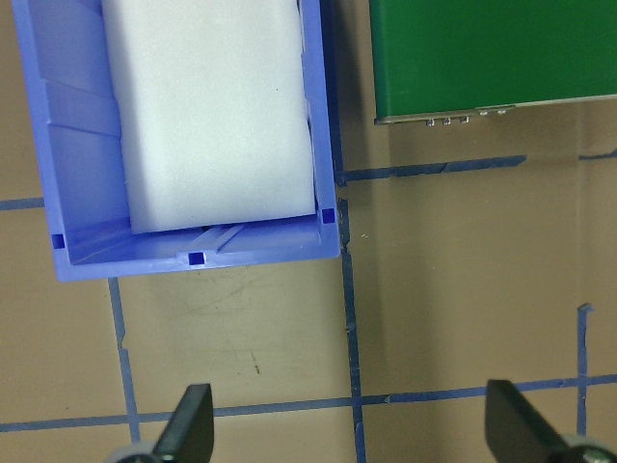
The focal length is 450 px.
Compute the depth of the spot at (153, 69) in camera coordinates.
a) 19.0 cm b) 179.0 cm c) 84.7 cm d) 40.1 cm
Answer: d) 40.1 cm
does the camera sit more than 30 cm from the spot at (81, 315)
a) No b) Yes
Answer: b) Yes
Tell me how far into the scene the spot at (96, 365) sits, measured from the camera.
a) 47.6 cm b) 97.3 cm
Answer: a) 47.6 cm
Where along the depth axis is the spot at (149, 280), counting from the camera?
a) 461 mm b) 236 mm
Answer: a) 461 mm
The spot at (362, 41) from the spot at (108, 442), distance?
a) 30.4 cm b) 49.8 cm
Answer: b) 49.8 cm
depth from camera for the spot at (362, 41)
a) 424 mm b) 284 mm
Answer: a) 424 mm
